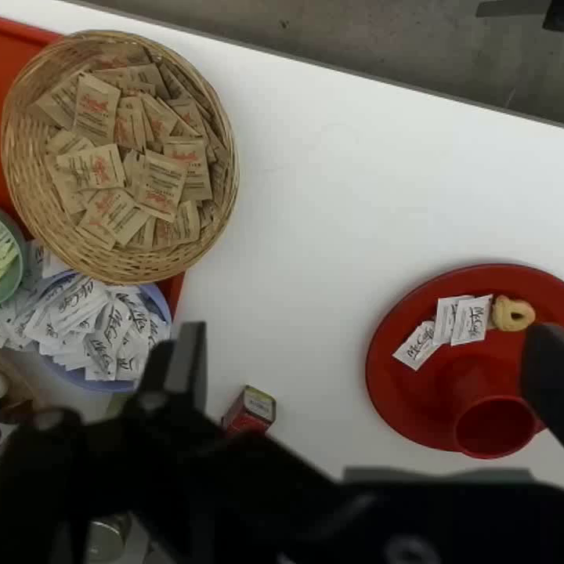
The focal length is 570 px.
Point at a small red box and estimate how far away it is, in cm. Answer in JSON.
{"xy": [250, 408], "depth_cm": 70.6}
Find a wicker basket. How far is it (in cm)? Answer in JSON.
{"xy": [217, 225], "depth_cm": 57.9}
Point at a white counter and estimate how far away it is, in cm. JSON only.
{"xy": [315, 197], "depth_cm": 61.8}
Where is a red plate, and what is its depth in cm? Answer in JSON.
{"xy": [409, 399], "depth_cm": 71.8}
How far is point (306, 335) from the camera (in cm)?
69.1
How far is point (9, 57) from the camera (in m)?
0.574
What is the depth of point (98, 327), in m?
0.624
